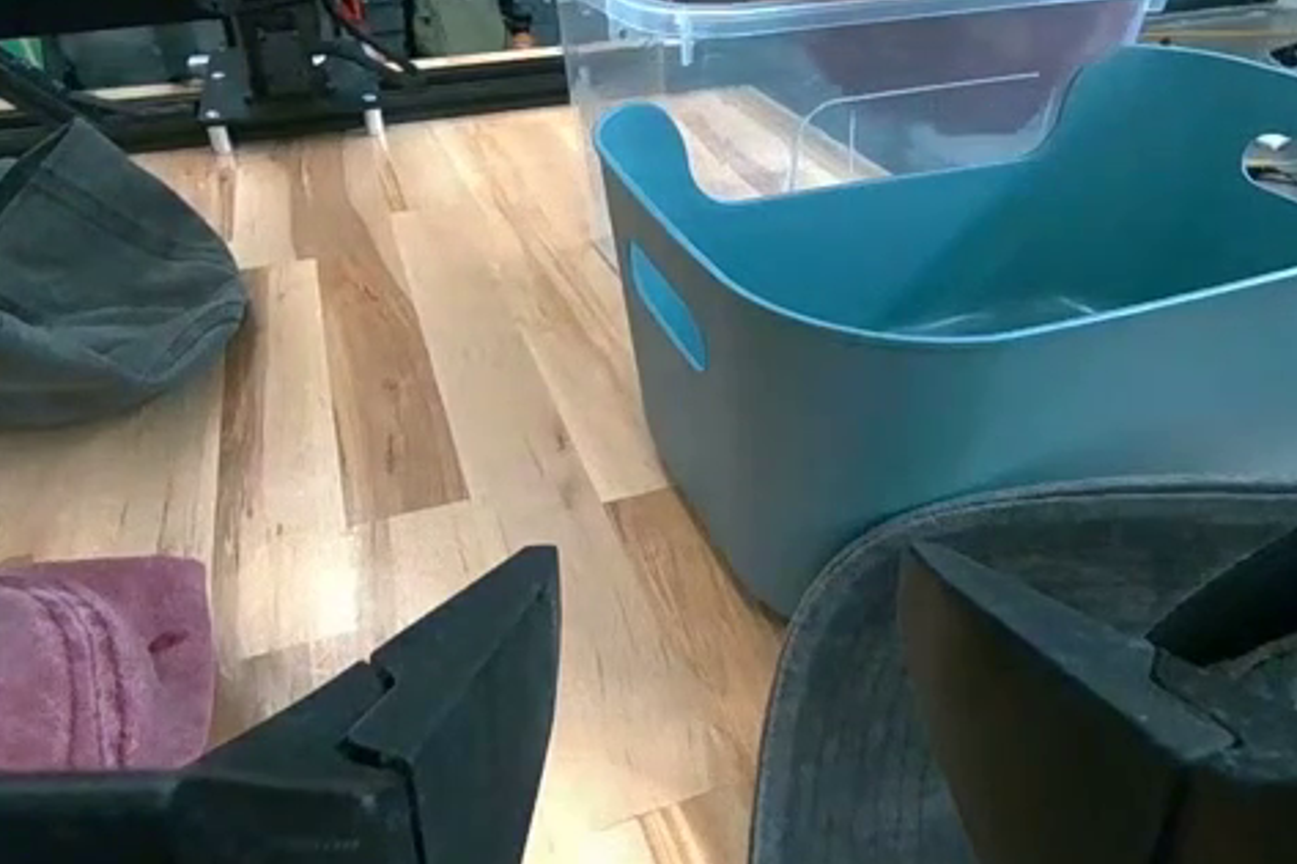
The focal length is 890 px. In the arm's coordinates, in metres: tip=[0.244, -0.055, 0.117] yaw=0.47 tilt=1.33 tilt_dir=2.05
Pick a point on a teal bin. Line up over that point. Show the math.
Teal bin: at (843, 393)
Going straight down, the gripper lands: below the image
Gap right in the image ≈ 0.030 m
Gap up in the image ≈ 0.087 m
Image right, in the arm's axes = (cos(yaw), sin(yaw)) = (cos(0.47), sin(0.47)) = (0.892, 0.453)
Image up, in the arm's axes = (-sin(yaw), cos(yaw)) = (-0.453, 0.892)
Move = gap right × image right + gap up × image up = 0.030 × (0.892, 0.453) + 0.087 × (-0.453, 0.892) = (-0.013, 0.091) m
Goal = tip + move = (0.244, -0.055) + (-0.013, 0.091) = (0.231, 0.036) m
Distance to move = √((-0.013)² + 0.091²) = 0.092 m
Lined up already (within 0.02 m)? 0.092 ≥ 0.02, so no
